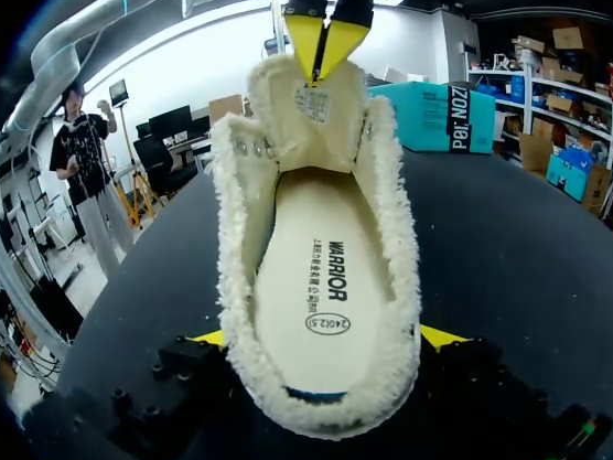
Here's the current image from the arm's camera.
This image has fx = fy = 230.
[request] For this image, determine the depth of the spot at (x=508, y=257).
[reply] 12.9 centimetres
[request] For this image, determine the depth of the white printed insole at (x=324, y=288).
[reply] 9.8 centimetres
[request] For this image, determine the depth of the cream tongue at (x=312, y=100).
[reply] 11.7 centimetres
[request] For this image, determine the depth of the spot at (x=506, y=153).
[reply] 188.2 centimetres
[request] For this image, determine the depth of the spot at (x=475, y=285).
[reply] 11.7 centimetres
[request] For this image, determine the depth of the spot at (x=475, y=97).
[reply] 32.6 centimetres
